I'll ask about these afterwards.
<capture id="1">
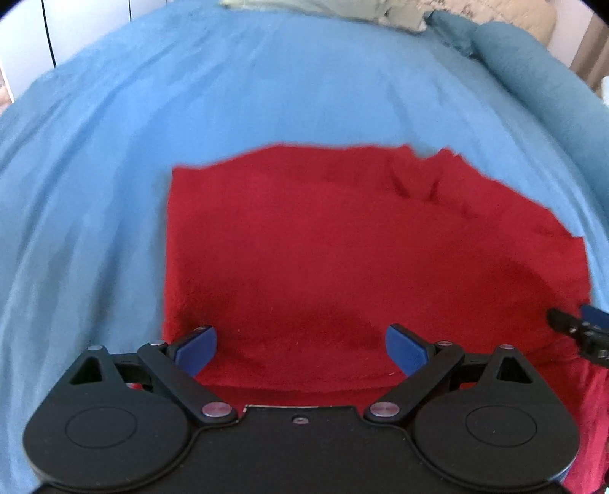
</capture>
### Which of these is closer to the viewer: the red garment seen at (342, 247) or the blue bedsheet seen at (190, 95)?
red garment

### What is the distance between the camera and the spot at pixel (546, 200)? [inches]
10.8

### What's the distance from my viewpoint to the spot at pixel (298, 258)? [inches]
6.7

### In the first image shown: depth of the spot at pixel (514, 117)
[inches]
16.2

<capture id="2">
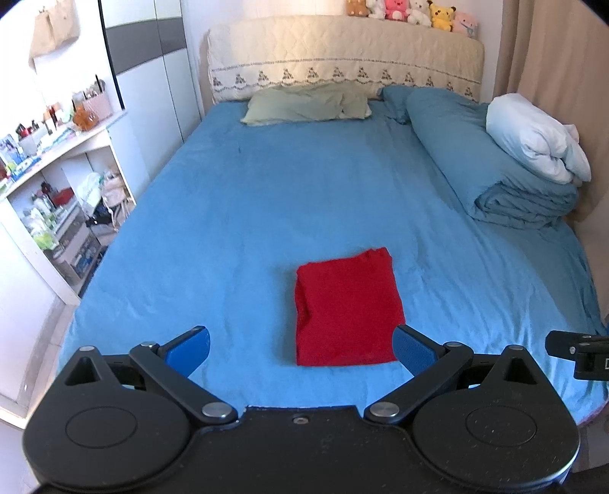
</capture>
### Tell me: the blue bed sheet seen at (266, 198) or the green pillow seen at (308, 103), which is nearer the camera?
blue bed sheet

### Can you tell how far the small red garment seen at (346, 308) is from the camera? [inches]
23.2

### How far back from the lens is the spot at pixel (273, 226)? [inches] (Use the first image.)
6.9

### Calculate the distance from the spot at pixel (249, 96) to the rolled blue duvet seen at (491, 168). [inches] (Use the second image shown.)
57.8

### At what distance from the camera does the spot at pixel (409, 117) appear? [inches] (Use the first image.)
12.0

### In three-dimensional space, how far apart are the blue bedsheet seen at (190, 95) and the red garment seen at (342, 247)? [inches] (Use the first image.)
10.4

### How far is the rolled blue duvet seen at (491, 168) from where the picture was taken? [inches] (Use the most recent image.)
28.0

